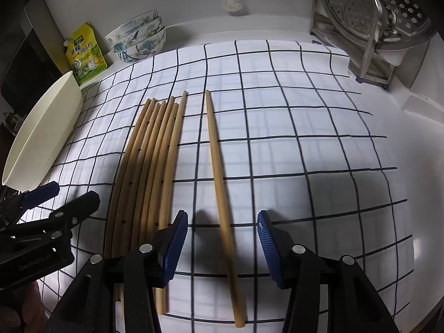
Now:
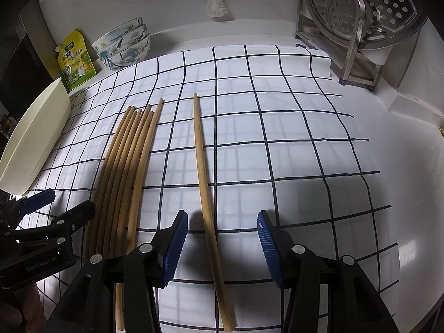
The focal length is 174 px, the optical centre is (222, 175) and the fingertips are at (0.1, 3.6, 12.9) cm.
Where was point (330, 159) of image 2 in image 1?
[354, 155]
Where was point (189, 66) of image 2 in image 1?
[211, 59]
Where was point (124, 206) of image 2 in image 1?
[153, 200]
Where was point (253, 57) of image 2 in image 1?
[275, 53]
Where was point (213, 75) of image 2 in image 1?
[237, 69]
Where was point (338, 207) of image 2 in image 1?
[363, 200]
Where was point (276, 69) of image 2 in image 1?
[298, 66]
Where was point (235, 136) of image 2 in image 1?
[267, 130]
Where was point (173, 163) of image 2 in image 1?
[205, 156]
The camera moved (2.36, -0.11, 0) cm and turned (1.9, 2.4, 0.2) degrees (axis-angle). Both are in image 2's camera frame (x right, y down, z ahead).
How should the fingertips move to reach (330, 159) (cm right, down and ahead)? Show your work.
Same point in image 1: (354, 155)
Lens distortion: too large to triangulate
Estimated depth ≈ 13.9 cm
Right of the camera ≈ 10.0 cm
Down from the camera ≈ -1.5 cm
From the fingertips = (right, down, depth) - fingertips = (10.0, -1.5, 13.9) - (0.1, 3.6, 12.9) = (9.9, -5.1, 1.0) cm
Between the fingers? no
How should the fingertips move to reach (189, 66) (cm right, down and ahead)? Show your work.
Same point in image 1: (211, 59)
Lens distortion: too large to triangulate
Estimated depth ≈ 22.2 cm
Right of the camera ≈ -5.0 cm
Down from the camera ≈ -16.5 cm
From the fingertips = (right, down, depth) - fingertips = (-5.0, -16.5, 22.2) - (0.1, 3.6, 12.9) = (-5.1, -20.1, 9.3) cm
Between the fingers? no
